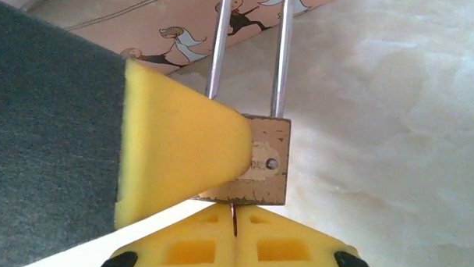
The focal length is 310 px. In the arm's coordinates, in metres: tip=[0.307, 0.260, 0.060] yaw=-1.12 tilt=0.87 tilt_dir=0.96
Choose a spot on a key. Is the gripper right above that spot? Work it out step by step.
Key: at (235, 213)
Spot straight below the gripper: (234, 219)
Offset right in the image: about 0.006 m
Offset up in the image: about 0.003 m
Image right, in the arm's axes = (cos(yaw), sin(yaw)) = (cos(-1.12), sin(-1.12)) = (0.436, -0.900)
Image up, in the arm's axes = (-sin(yaw), cos(yaw)) = (0.900, 0.436)
Move = offset right * image right + offset up * image up = 0.006 * (0.436, -0.900) + 0.003 * (0.900, 0.436) = (0.005, -0.004) m
Goal = tip + move = (0.307, 0.260) + (0.005, -0.004) = (0.312, 0.256) m
Length of the move = sqrt(0.005^2 + (-0.004)^2) = 0.006 m
Lined up (within 0.02 m)? 0.006 < 0.02, so yes
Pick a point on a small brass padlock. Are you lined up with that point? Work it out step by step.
Small brass padlock: at (267, 165)
Spot straight below the gripper: (234, 219)
Offset right in the image: about 0.013 m
Offset up in the image: about 0.016 m
Image right, in the arm's axes = (cos(yaw), sin(yaw)) = (cos(-1.12), sin(-1.12)) = (0.436, -0.900)
Image up, in the arm's axes = (-sin(yaw), cos(yaw)) = (0.900, 0.436)
Move = offset right * image right + offset up * image up = 0.013 * (0.436, -0.900) + 0.016 * (0.900, 0.436) = (0.020, -0.005) m
Goal = tip + move = (0.307, 0.260) + (0.020, -0.005) = (0.327, 0.255) m
Length of the move = sqrt(0.020^2 + (-0.005)^2) = 0.021 m
Lined up (within 0.02 m)? 0.021 >= 0.02, so no
